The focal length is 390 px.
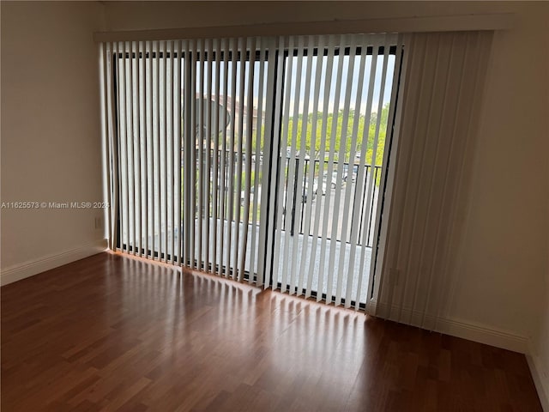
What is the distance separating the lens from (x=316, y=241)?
320cm

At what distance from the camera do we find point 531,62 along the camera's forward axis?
2412mm

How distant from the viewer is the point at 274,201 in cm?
333

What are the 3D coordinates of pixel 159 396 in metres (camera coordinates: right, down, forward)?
(-0.61, 1.01, 2.06)

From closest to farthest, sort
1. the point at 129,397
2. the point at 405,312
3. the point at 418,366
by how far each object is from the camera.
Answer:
the point at 129,397, the point at 418,366, the point at 405,312

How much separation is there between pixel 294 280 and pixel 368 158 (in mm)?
1212

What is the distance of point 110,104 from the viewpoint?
12.6ft

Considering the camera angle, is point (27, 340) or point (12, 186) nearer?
point (27, 340)

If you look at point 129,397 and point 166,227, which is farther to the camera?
point 166,227

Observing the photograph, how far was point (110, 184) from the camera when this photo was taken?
160 inches

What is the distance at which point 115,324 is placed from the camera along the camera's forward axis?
9.07 feet

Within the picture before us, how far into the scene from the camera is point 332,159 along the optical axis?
297 cm

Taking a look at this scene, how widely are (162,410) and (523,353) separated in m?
2.39

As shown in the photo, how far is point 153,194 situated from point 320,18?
2.21 meters

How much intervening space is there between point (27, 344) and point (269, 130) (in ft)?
7.40

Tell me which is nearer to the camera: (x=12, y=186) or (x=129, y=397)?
(x=129, y=397)

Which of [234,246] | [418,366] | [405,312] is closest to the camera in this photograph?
[418,366]

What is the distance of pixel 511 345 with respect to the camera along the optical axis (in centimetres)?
272

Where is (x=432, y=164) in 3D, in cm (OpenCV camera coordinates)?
(109, -29, 268)

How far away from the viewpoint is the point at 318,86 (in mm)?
2918

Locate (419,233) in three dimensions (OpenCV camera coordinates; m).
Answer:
(1.04, 0.19, 2.80)

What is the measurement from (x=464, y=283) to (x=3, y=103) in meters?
3.75

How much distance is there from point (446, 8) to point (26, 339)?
3466 millimetres
